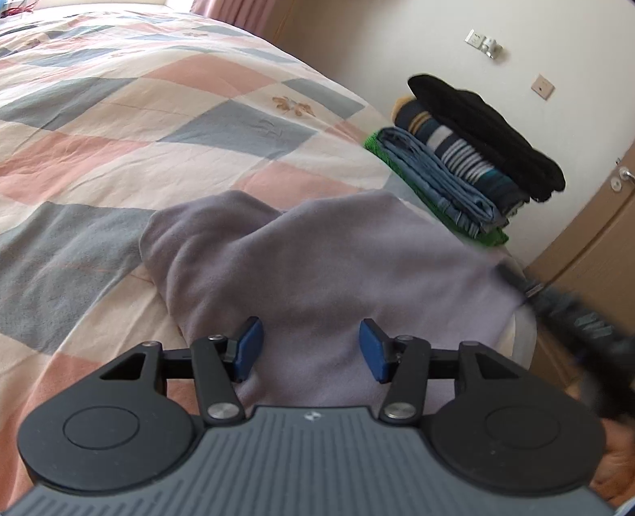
Prompt: Give the depth of the patchwork bed quilt at pixel 116,127 relative to the camera. Roughly is fine. Say it as you would aloud.
Response: Twenty-seven centimetres.

Prompt: Please determine how far apart the patchwork bed quilt at pixel 116,127 and pixel 372,5 are. Roughly is fine. Say it as you would aloud.
Response: One hundred seventy-three centimetres.

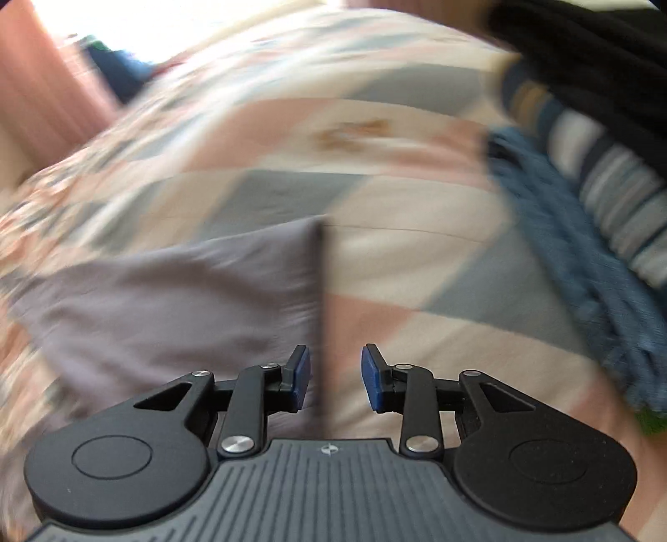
Prompt: Give the depth of the blue knit at pixel 584,267 relative to the camera. Roughly is fine. Say it as you would aloud.
Response: Fifteen centimetres.

Prompt: Please determine how far apart the blue knit at pixel 584,267 and pixel 105,156 are. Roughly is fine. Say it as you would aloud.
Response: One hundred nine centimetres.

